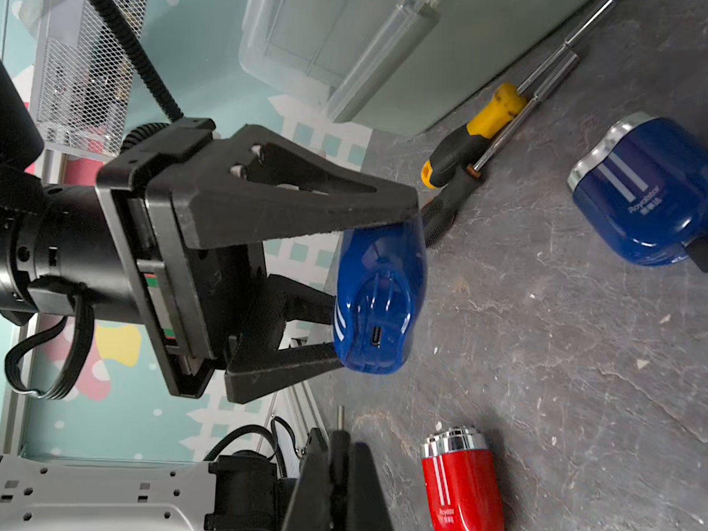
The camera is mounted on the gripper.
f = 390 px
Need the farther of the surface at (x=311, y=1) and the surface at (x=571, y=436) from the camera.
surface at (x=311, y=1)
More than 100 mm between the camera and the surface at (x=587, y=405)? (yes/no)
Yes.
From this vantage point, how far off is the surface at (x=62, y=475)? [millimetres] No need to be exact.
334
Work out whether the surface at (x=460, y=157) or the surface at (x=667, y=526) is the more distant one.
surface at (x=460, y=157)
What's the depth of the surface at (x=485, y=233) in this frame? [millimetres] No need to be exact.
337
How far is it from the surface at (x=460, y=157) over to the surface at (x=311, y=1)? [millimetres] No need to be exact.
172
